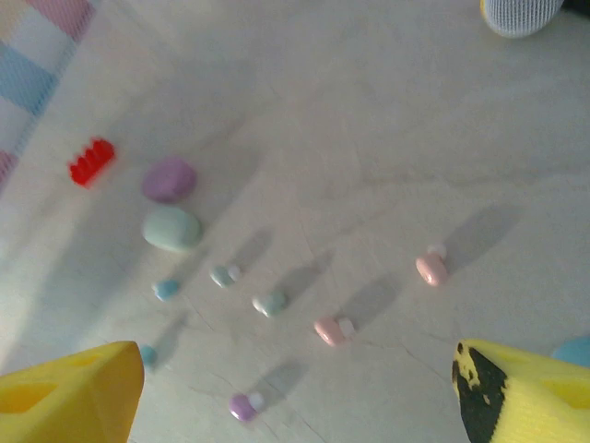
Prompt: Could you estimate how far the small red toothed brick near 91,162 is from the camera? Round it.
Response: 47 centimetres

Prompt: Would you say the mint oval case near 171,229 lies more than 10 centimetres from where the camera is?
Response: yes

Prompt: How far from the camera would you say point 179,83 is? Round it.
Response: 46 centimetres

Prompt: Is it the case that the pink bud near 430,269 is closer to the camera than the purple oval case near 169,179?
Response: yes

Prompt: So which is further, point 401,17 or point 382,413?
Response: point 401,17

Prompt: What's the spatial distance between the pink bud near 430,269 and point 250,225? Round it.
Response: 16 centimetres

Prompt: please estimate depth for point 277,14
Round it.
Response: 42 centimetres

